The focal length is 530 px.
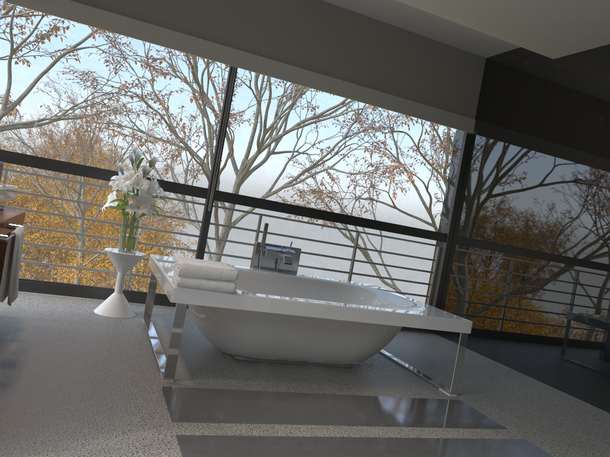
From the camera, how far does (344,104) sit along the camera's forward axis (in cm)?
1864

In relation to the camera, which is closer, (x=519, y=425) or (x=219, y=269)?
(x=219, y=269)

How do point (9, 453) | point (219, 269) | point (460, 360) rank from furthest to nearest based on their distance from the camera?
point (460, 360)
point (219, 269)
point (9, 453)

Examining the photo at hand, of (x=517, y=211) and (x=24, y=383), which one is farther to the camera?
(x=517, y=211)

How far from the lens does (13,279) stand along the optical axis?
8.11 ft

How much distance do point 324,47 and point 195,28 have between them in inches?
47.5

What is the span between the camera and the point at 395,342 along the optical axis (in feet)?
15.9

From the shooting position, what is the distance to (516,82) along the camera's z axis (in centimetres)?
515

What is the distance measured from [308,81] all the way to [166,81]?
2272mm

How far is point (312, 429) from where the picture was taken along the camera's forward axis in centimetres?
249

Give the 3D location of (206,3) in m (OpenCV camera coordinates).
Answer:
(-0.85, -1.88, 4.53)

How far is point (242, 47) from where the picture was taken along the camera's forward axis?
4671mm

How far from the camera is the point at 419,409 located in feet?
10.0

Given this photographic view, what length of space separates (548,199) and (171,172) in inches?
682

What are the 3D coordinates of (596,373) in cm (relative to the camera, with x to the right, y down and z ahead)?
(214, 111, 388)

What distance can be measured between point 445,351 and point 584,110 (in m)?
2.39

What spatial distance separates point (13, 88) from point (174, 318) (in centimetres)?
464

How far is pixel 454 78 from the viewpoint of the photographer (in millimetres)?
5502

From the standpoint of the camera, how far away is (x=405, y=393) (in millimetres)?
3337

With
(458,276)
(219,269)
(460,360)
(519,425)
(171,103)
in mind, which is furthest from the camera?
(171,103)

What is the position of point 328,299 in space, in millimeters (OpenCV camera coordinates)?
(191, 616, 4292)

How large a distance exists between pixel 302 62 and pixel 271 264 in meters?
1.92

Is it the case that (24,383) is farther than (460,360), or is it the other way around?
(460,360)
